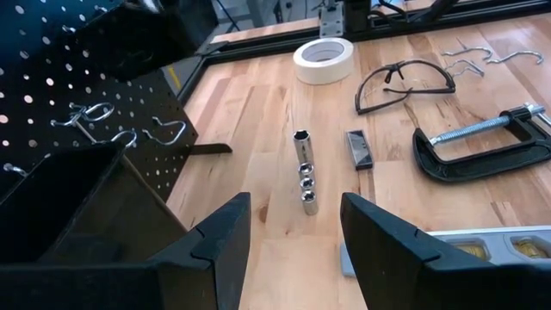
Which way is the peg board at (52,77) from the fingertips, left or right, and how far in millimeters? Roughly is fine. left: 210
How much does the wrist need to advance for the fingertips to be even with the peg board in millimeters? Roughly is fine. Leave out the unit. 157
